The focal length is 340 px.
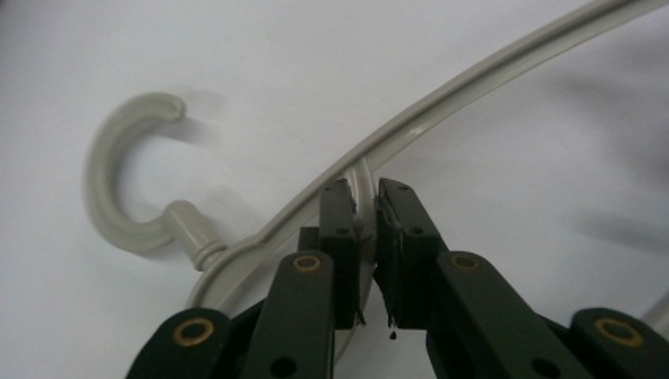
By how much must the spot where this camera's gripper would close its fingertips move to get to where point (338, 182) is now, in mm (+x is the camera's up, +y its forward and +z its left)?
(11, -3, 7)

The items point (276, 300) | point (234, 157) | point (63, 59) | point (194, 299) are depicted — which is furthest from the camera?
point (63, 59)

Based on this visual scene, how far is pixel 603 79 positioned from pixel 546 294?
0.078 meters

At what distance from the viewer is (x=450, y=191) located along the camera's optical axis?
125mm

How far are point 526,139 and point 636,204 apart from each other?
40mm

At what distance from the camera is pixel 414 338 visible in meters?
0.120

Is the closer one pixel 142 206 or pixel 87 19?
pixel 142 206

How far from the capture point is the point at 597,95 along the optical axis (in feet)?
0.392

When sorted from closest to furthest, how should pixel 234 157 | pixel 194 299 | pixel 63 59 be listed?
pixel 194 299, pixel 234 157, pixel 63 59

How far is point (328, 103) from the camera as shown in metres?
0.140

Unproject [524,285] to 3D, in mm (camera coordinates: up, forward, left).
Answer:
(-32, 115, -65)

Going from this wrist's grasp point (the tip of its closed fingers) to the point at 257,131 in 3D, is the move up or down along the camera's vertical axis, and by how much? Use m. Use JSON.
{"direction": "up", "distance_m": 0.033}

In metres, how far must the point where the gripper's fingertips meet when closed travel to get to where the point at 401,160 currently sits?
0.024

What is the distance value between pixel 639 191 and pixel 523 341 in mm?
97

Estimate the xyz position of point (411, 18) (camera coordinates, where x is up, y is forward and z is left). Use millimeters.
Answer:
(70, 138, -32)

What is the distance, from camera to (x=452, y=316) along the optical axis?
6.4cm

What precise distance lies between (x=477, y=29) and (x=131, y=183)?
160 millimetres

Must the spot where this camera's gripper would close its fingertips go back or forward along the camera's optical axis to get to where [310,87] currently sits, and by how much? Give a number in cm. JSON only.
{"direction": "forward", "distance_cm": 3.0}

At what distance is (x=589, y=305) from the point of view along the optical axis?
0.110 metres

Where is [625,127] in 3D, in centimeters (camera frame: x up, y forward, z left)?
(2.2, 11.6, -10.0)

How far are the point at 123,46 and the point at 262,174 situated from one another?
100mm

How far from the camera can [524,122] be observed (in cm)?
12.3

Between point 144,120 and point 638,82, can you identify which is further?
point 144,120

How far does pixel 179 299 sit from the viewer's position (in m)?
0.140

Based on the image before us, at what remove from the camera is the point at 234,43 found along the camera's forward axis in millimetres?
153

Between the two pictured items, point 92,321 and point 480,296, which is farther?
point 92,321

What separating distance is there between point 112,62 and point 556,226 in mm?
204
